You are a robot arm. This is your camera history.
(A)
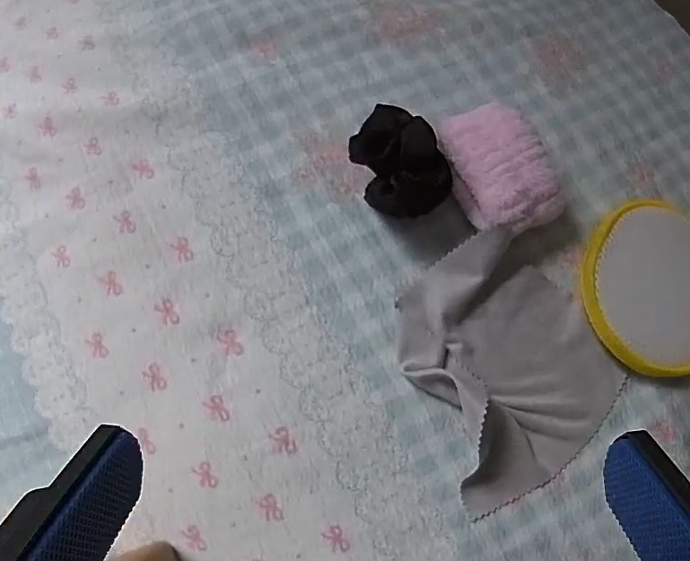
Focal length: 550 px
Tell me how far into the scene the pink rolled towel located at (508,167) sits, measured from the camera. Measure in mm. Roughly 282 millimeters.
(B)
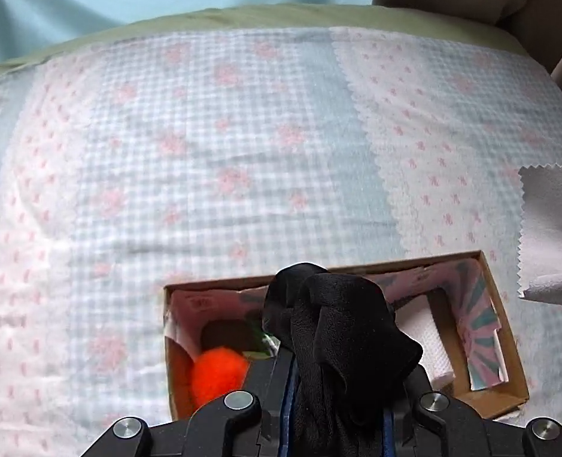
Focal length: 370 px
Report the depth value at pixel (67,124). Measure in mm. Its depth is about 524 millimeters.
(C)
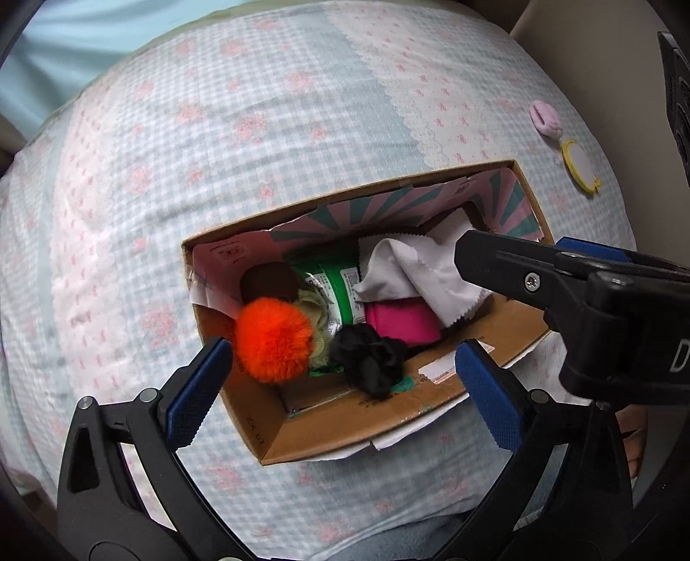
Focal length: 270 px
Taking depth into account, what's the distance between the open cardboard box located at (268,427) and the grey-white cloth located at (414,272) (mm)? I'd say 175 millimeters.
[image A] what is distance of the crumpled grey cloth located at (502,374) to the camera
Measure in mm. Maybe 296 millimeters.
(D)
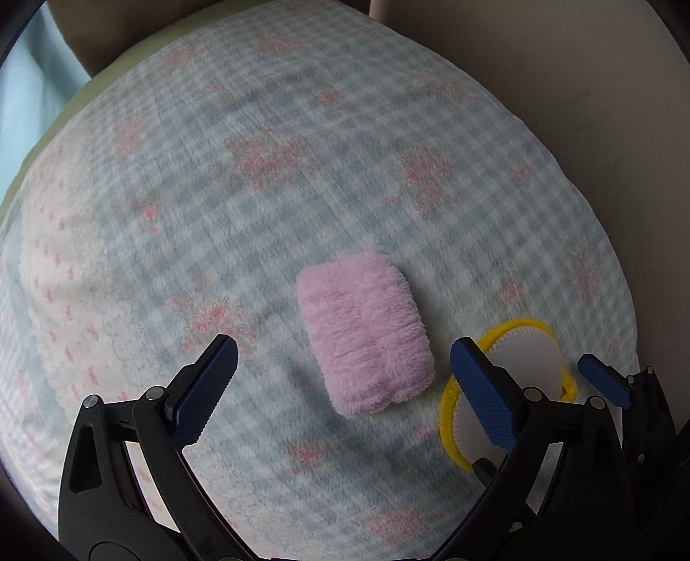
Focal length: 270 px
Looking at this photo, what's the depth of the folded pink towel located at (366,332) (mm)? It's 106 millimeters away.
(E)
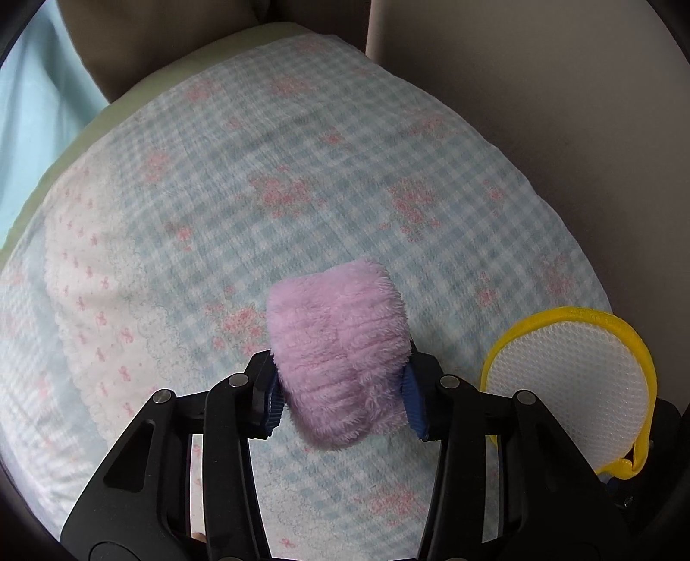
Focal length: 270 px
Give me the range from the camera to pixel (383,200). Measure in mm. 216 millimeters from the camera.
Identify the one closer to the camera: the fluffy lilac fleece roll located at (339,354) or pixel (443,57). I'd say the fluffy lilac fleece roll located at (339,354).
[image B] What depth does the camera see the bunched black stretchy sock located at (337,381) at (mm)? It's about 80 millimeters away.
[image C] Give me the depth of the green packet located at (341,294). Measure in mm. Maybe 229 millimeters.
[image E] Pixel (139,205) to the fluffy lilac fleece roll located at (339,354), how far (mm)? Just about 258 millimeters.
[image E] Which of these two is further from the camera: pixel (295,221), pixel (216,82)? I think pixel (216,82).
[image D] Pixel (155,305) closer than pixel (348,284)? No.
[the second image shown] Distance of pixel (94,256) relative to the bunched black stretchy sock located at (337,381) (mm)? That's roughly 428 millimeters.
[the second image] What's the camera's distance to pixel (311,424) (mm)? Somewhere near 79 millimeters.
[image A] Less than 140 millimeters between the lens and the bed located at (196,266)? No.
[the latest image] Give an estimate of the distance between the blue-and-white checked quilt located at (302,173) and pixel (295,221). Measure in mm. Approximately 46 millimeters.
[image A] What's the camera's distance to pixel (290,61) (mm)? Close to 343 millimeters.
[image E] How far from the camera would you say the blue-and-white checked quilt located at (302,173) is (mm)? Roughly 221 millimeters from the viewpoint.
